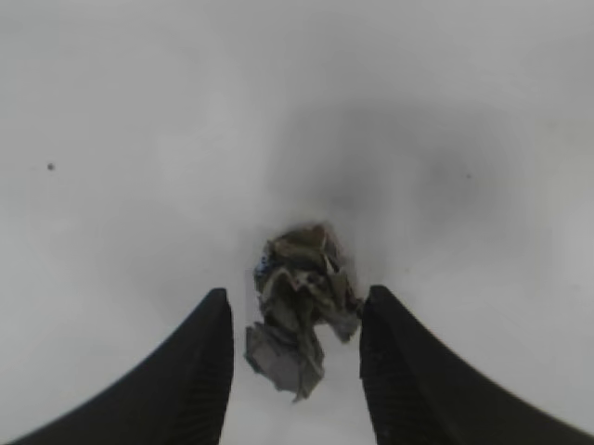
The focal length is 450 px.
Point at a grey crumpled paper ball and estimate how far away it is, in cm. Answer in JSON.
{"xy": [297, 316], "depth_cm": 11.6}
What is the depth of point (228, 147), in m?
0.125
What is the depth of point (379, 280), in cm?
13.9
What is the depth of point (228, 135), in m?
0.123
